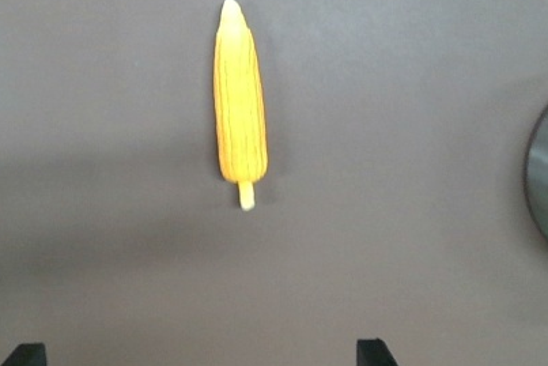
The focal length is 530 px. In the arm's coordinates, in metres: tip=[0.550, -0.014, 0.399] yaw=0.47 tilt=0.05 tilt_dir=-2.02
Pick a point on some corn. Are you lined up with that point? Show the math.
Corn: at (240, 109)
Where the gripper would land: (237, 163)
Error right in the picture ~ 0.003 m
Error up in the picture ~ 0.054 m
Picture right, in the arm's axes = (cos(yaw), sin(yaw)) = (cos(0.47), sin(0.47)) = (0.892, 0.453)
Picture up, in the arm's axes = (-sin(yaw), cos(yaw)) = (-0.453, 0.892)
Move = error right * picture right + error up * picture up = 0.003 * (0.892, 0.453) + 0.054 * (-0.453, 0.892) = (-0.022, 0.050) m
Goal = tip + move = (0.550, -0.014) + (-0.022, 0.050) = (0.528, 0.036) m
Distance to move = sqrt((-0.022)**2 + 0.050**2) = 0.055 m
Lined up (within 0.02 m)? 0.055 >= 0.02, so no
